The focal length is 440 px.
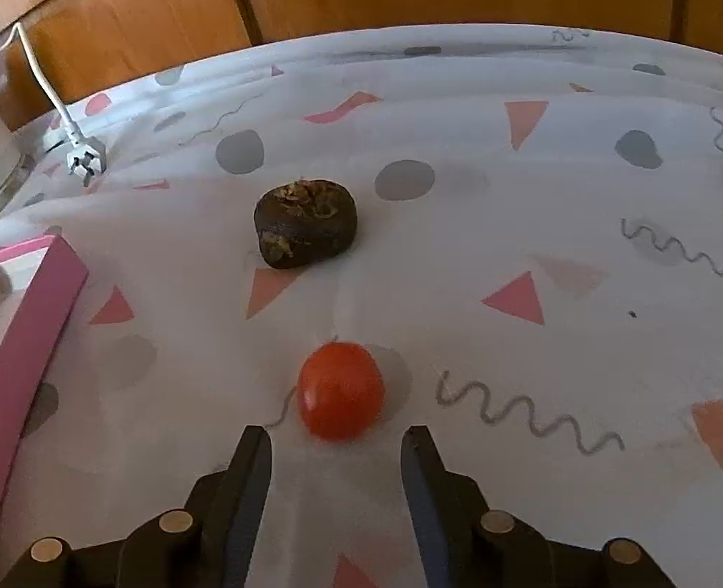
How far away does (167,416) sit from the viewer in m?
0.15

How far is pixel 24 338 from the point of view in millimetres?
158

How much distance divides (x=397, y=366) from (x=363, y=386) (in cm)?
2.8

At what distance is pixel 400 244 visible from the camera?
0.19 meters

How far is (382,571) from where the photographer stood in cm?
10.8

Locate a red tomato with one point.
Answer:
[342,391]

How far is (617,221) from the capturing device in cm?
18.0

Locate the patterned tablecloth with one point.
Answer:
(596,250)

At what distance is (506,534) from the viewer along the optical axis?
7.1 cm

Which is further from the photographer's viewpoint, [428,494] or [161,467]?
[161,467]

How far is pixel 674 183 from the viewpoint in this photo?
0.19 metres

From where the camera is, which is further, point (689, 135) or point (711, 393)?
point (689, 135)

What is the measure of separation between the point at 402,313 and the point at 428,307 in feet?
0.03

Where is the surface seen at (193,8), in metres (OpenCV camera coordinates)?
(-0.145, -0.259, 0.315)

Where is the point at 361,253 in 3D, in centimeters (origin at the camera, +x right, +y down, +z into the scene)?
(0.0, -1.8, 19.1)

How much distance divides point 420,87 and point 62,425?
286 millimetres

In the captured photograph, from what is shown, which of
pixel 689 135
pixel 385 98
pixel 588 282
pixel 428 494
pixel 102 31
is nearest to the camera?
pixel 428 494

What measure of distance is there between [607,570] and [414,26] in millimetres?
364

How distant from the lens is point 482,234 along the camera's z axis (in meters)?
0.19
